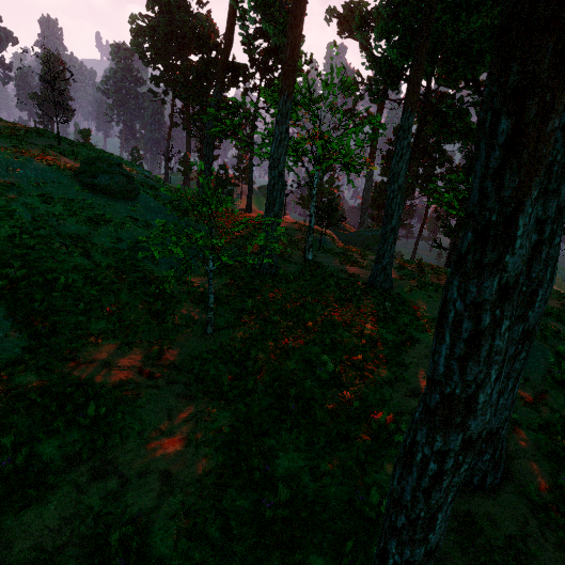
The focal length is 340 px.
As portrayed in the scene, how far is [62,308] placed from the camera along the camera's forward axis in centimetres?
1106

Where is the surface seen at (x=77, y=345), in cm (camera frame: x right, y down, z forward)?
(-570, 174, 997)

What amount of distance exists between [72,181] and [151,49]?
2022 inches

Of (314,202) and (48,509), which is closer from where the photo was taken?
(48,509)

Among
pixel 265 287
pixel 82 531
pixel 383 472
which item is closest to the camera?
pixel 82 531

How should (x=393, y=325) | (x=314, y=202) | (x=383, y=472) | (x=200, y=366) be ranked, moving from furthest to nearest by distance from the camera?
(x=314, y=202) > (x=393, y=325) > (x=200, y=366) > (x=383, y=472)

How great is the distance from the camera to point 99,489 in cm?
626

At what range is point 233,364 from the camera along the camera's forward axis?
1052cm

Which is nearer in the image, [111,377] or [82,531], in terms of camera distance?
[82,531]

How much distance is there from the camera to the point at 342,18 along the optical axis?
51.0 m

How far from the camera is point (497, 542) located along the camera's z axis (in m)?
5.78

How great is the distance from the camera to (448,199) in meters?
19.1

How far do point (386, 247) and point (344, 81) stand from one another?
9.61 meters

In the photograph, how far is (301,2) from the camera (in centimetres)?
1521

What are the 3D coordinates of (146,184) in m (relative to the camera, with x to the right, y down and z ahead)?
(-9.47, -6.96, 24.35)

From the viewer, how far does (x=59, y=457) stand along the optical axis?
6.60 m

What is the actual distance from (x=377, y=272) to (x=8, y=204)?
667 inches

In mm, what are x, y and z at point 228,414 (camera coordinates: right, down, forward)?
(-1276, 3157, 8404)

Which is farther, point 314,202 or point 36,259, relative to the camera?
point 314,202

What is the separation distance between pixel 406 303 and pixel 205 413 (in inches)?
454

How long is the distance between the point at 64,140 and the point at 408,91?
79.8 ft

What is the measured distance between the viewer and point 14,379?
27.0ft

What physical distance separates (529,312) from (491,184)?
15.3ft
